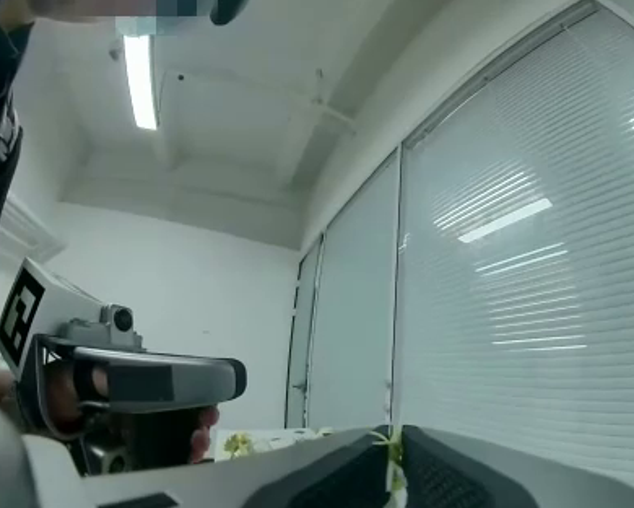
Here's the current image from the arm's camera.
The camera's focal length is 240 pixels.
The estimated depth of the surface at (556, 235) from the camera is 0.4 metres.
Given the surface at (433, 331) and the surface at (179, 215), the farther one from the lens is the surface at (179, 215).
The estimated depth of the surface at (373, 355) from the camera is 1.0 metres.
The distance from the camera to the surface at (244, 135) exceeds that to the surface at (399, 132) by 1.7 metres.
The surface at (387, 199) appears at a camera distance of 1.3 metres.
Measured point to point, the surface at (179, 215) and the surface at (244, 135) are 1.2 metres apart.
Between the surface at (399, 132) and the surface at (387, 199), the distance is 0.4 metres.
